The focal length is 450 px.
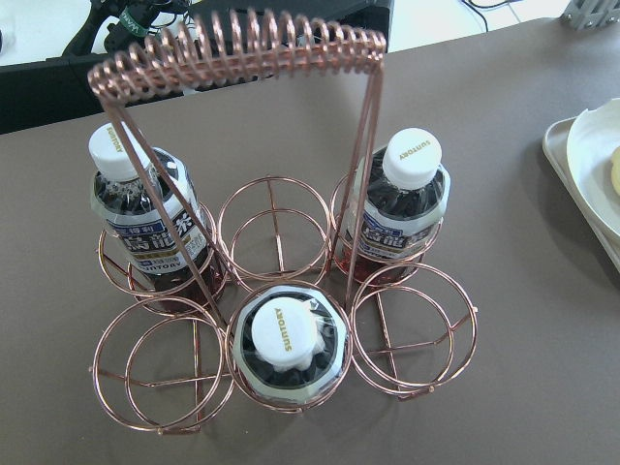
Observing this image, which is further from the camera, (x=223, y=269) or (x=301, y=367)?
(x=223, y=269)

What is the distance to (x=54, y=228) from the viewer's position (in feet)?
1.527

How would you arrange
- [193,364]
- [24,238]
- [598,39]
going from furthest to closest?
[598,39], [24,238], [193,364]

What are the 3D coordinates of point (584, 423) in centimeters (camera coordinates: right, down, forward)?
(23.8, 16.4, 38.9)

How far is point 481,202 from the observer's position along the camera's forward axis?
47.8 centimetres

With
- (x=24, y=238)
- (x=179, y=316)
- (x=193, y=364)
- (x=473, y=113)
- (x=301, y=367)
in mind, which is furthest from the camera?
(x=473, y=113)

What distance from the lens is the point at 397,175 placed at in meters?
0.256

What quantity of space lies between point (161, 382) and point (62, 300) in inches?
5.10

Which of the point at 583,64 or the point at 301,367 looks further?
the point at 583,64

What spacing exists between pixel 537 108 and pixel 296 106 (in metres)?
0.283

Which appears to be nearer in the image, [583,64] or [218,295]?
[218,295]

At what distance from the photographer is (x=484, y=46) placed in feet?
1.866

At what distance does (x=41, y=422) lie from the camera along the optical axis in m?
0.389

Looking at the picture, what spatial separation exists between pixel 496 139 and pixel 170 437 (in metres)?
0.453

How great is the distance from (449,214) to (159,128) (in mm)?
338

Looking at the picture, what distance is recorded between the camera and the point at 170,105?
52.9 centimetres

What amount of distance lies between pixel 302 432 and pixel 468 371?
15.8 centimetres

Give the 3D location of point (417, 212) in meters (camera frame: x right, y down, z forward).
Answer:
(0.066, -0.014, 0.278)

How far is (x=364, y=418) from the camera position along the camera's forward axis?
1.282 feet

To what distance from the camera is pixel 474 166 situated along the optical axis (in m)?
0.497

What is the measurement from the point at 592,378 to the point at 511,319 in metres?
0.084

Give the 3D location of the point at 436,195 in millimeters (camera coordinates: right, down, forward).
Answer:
(78, -25, 279)

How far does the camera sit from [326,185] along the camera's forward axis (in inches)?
19.14
